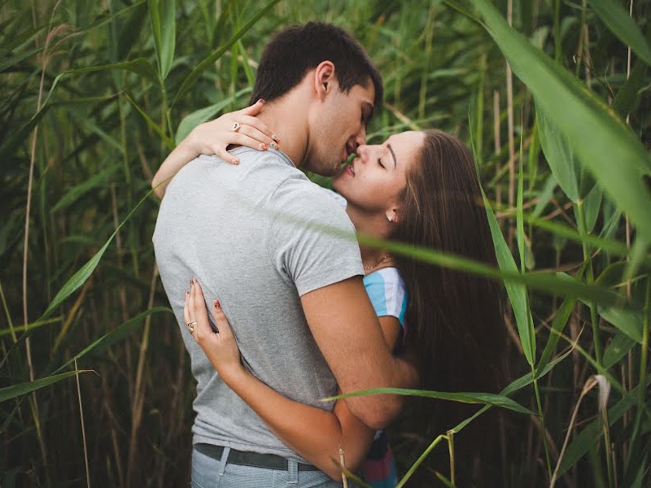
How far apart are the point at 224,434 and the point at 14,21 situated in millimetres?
1047

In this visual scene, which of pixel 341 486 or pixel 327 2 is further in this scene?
pixel 327 2

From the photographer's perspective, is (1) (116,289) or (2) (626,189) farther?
(1) (116,289)

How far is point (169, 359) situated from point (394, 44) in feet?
3.90

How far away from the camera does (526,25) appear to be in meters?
0.77

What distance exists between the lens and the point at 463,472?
1.30m

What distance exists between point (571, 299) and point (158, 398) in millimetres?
1177

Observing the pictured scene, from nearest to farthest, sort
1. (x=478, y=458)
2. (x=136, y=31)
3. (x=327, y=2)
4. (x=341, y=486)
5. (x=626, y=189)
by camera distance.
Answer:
(x=626, y=189) → (x=341, y=486) → (x=136, y=31) → (x=478, y=458) → (x=327, y=2)

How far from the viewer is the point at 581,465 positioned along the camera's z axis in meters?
1.31

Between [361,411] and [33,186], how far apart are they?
910mm

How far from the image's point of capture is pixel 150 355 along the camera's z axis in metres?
1.53

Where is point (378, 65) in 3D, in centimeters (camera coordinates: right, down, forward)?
(17, -56, 168)

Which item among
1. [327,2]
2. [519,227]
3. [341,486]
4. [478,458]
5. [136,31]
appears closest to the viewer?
[519,227]

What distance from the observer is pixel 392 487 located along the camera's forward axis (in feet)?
3.49

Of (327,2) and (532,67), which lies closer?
(532,67)

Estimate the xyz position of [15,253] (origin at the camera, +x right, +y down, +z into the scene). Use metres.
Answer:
(-0.74, 0.02, 1.29)

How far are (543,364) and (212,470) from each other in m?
0.53

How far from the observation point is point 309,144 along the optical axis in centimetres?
99

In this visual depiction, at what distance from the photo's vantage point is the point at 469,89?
1.56 metres

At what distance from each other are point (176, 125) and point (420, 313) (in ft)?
2.63

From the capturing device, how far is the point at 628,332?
0.60 metres

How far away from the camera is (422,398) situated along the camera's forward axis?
130 centimetres

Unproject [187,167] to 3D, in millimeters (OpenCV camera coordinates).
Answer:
(-225, -126, 878)
